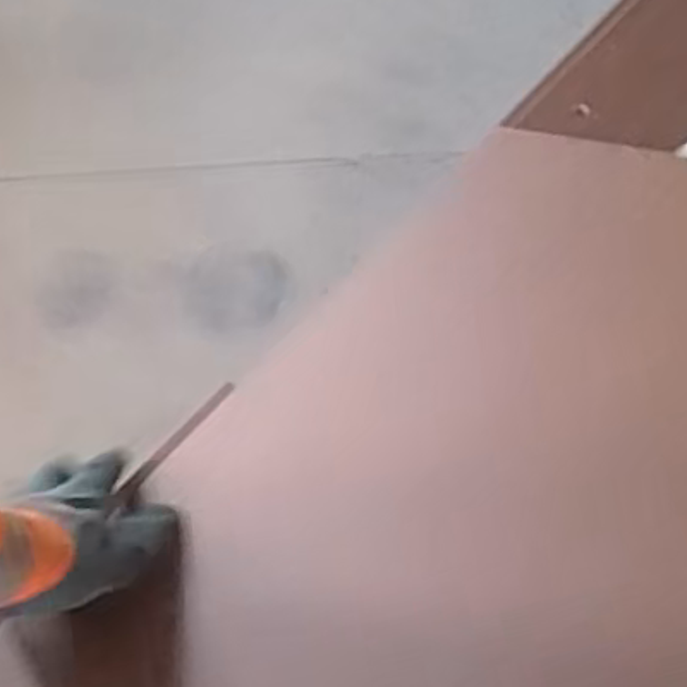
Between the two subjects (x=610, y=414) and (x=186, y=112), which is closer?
(x=610, y=414)

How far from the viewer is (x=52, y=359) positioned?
1.494 m

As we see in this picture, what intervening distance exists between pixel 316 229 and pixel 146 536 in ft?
3.598

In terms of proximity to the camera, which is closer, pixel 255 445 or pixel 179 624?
pixel 179 624

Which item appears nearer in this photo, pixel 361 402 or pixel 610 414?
pixel 610 414

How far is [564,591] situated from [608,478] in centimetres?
6.6

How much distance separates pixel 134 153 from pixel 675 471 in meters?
1.374

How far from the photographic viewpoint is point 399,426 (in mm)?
590

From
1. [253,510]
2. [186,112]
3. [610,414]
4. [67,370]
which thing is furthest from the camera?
[186,112]

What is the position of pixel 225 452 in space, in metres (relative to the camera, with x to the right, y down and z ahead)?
(-0.072, 0.067, 0.623)

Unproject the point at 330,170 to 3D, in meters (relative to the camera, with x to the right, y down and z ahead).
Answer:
(-0.021, -0.290, 1.669)

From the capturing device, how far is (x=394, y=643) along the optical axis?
498mm

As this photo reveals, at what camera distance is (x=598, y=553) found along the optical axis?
19.11 inches

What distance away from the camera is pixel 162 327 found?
1502 millimetres

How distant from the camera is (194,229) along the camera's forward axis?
5.453 feet

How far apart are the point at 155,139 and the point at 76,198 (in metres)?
0.165

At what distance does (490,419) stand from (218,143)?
1237 mm

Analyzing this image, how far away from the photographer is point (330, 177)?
5.463ft

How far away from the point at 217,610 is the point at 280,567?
4.0 centimetres

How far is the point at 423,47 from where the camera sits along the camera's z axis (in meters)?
1.847

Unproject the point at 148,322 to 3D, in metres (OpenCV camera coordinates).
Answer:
(-0.291, -0.033, 1.513)

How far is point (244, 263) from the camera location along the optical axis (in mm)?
1513

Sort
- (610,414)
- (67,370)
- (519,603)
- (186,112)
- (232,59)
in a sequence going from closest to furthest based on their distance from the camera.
1. (519,603)
2. (610,414)
3. (67,370)
4. (186,112)
5. (232,59)
